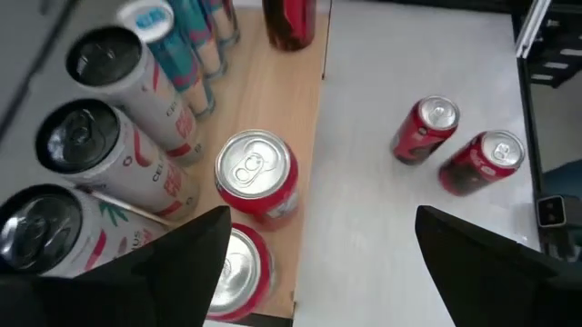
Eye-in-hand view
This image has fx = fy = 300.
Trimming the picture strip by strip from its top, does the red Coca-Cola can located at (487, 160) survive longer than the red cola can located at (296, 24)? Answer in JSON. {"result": "yes"}
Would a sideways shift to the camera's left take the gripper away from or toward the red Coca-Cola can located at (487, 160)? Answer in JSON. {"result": "away from"}
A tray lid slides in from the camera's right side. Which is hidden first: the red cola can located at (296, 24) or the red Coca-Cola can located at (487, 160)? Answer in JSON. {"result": "the red Coca-Cola can"}
